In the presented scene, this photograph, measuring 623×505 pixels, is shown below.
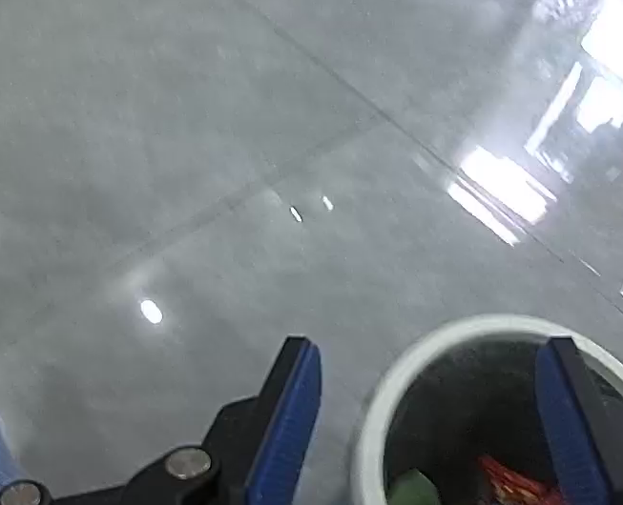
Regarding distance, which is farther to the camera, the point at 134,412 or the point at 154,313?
the point at 154,313

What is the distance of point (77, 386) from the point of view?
0.582 metres

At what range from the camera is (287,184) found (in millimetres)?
815

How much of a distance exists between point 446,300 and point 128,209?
0.430 m

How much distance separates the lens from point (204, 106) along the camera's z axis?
87.1 centimetres

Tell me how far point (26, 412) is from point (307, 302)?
35.6cm

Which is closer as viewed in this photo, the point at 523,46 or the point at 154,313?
the point at 154,313

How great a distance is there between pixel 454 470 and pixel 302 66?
0.724 meters

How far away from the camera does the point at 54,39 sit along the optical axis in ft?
2.923

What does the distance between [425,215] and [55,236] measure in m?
0.509

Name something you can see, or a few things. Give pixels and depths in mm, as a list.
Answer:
- white trash bin (382, 500): 318 mm

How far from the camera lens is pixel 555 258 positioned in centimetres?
83.6

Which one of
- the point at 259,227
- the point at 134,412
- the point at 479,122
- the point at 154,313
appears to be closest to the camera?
the point at 134,412

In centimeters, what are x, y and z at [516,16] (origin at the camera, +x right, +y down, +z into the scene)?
(50.1, -59.4, 131.9)

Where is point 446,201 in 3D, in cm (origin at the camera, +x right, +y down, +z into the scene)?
(20.3, -7.6, 86.2)

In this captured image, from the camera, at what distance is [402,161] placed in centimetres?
89.4

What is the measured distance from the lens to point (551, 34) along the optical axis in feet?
4.312

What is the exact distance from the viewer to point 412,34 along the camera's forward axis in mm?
1132
